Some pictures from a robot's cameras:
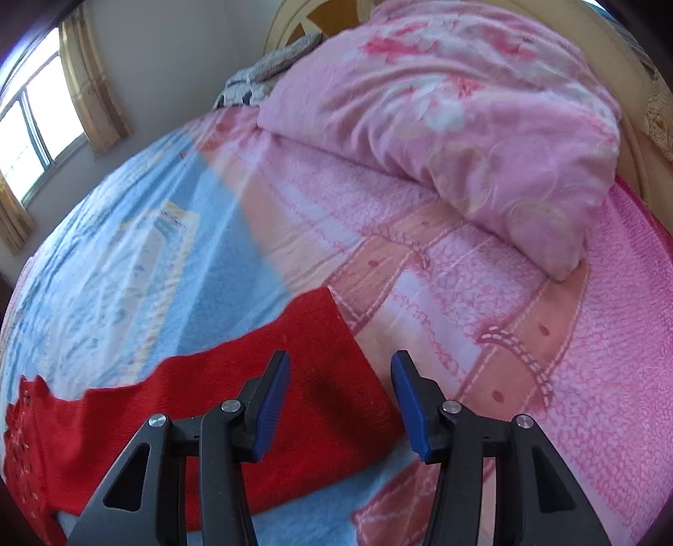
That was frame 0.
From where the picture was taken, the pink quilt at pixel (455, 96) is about 6.4 in away.
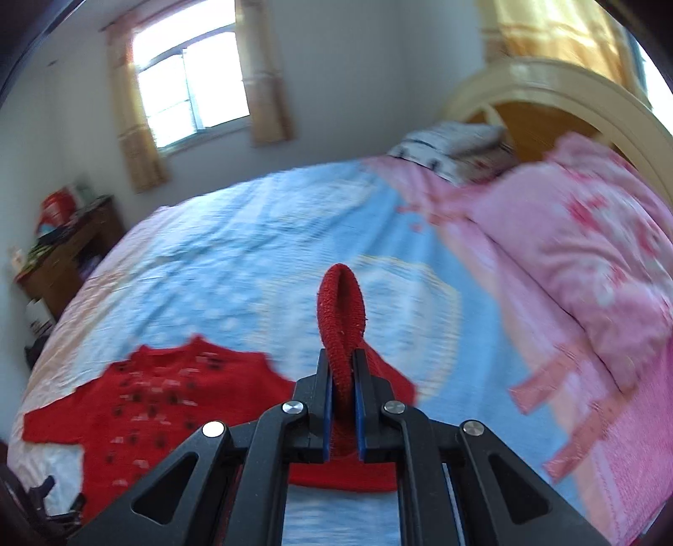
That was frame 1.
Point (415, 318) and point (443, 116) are 54.7 in apart.
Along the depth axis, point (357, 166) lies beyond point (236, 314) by 25.8 in.
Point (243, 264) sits 22.3 in from the camera.
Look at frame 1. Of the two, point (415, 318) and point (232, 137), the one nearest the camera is point (415, 318).
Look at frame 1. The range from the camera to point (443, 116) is 45.6 in.
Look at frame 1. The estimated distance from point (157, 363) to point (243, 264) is 11.6 in.
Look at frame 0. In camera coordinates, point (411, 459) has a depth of 4.0 in.
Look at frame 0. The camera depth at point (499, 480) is 2.1 in.
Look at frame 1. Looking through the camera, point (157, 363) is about 14.3 in away.
